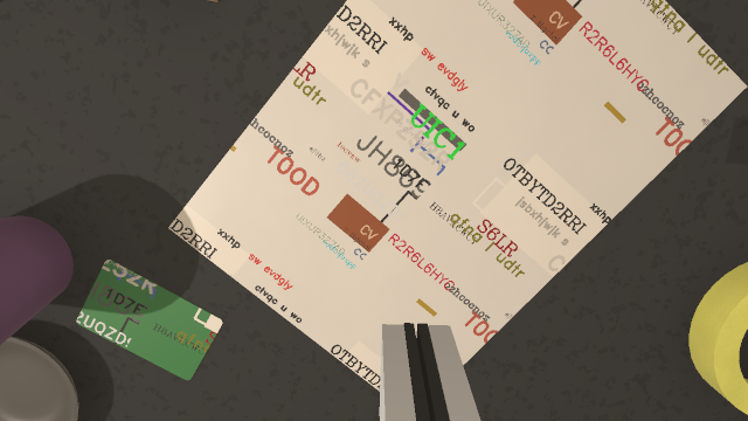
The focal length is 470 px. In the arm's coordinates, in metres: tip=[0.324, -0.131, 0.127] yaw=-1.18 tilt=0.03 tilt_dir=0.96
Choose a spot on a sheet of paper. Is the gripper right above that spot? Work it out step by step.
Sheet of paper: at (449, 160)
Spot straight below the gripper: (392, 193)
Error right in the image ≈ 0.034 m
Error up in the image ≈ 0.020 m
Image right, in the arm's axes = (cos(yaw), sin(yaw)) = (cos(-1.18), sin(-1.18)) = (0.381, -0.925)
Image up, in the arm's axes = (-sin(yaw), cos(yaw)) = (0.925, 0.381)
Move = error right × image right + error up × image up = 0.034 × (0.381, -0.925) + 0.020 × (0.925, 0.381) = (0.031, -0.024) m
New position = tip + move = (0.324, -0.131) + (0.031, -0.024) = (0.355, -0.155) m
Length of the move = √(0.031² + (-0.024)²) = 0.039 m
Lined up (within 0.02 m)? 0.039 ≥ 0.02, so no
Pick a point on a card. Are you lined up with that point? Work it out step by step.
Card: at (149, 319)
Spot straight below the gripper: (392, 193)
Error right in the image ≈ -0.162 m
Error up in the image ≈ -0.090 m
Image right, in the arm's axes = (cos(yaw), sin(yaw)) = (cos(-1.18), sin(-1.18)) = (0.381, -0.925)
Image up, in the arm's axes = (-sin(yaw), cos(yaw)) = (0.925, 0.381)
Move = error right × image right + error up × image up = -0.162 × (0.381, -0.925) + (-0.090) × (0.925, 0.381) = (-0.145, 0.116) m
New position = tip + move = (0.324, -0.131) + (-0.145, 0.116) = (0.179, -0.015) m
Length of the move = √((-0.145)² + 0.116²) = 0.186 m
Lined up (within 0.02 m)? 0.186 ≥ 0.02, so no
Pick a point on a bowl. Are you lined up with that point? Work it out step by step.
Bowl: at (34, 384)
Spot straight below the gripper: (392, 193)
Error right in the image ≈ -0.245 m
Error up in the image ≈ -0.139 m
Image right, in the arm's axes = (cos(yaw), sin(yaw)) = (cos(-1.18), sin(-1.18)) = (0.381, -0.925)
Image up, in the arm's axes = (-sin(yaw), cos(yaw)) = (0.925, 0.381)
Move = error right × image right + error up × image up = -0.245 × (0.381, -0.925) + (-0.139) × (0.925, 0.381) = (-0.222, 0.174) m
New position = tip + move = (0.324, -0.131) + (-0.222, 0.174) = (0.102, 0.043) m
Length of the move = √((-0.222)² + 0.174²) = 0.282 m
Lined up (within 0.02 m)? 0.282 ≥ 0.02, so no
